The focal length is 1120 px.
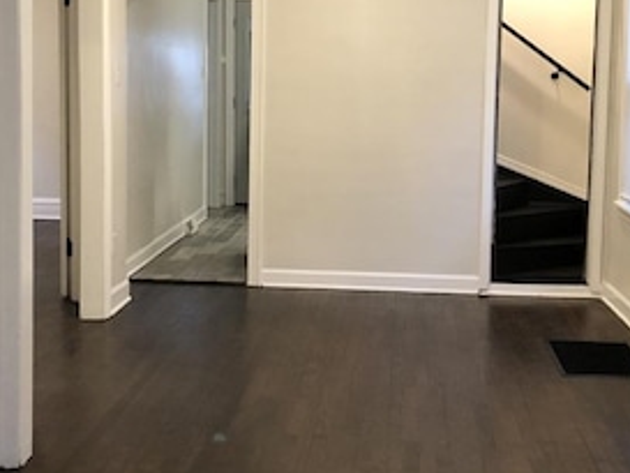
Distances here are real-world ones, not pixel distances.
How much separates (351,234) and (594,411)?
2.77 m

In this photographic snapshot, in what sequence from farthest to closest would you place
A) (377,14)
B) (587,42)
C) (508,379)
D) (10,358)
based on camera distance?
(587,42), (377,14), (508,379), (10,358)

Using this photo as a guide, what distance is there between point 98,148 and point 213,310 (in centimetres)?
119

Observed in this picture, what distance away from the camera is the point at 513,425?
4573mm

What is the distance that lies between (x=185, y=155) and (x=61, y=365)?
4.05 m

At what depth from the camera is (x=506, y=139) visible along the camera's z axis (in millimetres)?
8386

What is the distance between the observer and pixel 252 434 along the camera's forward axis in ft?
14.3

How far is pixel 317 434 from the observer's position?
4.39 meters

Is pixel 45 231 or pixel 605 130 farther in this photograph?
pixel 45 231

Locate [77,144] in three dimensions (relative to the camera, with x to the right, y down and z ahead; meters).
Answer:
(-1.34, -0.52, 6.24)

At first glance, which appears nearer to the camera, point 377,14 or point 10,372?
point 10,372

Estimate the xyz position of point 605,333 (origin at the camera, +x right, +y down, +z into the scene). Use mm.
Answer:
(1603, 533, 6251)

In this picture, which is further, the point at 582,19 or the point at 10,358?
the point at 582,19

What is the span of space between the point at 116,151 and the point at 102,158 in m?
0.24

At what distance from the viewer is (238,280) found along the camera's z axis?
24.4 ft

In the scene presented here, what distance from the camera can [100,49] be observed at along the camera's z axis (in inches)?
237

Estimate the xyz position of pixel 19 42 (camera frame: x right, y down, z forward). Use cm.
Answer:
(-102, -67, 381)

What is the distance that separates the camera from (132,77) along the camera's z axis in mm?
7017

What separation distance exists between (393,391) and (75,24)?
2.75 metres

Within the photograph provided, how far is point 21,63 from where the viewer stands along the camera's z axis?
12.5ft

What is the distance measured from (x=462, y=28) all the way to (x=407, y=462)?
142 inches

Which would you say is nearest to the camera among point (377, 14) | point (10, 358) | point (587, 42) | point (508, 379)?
point (10, 358)

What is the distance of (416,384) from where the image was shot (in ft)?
16.9
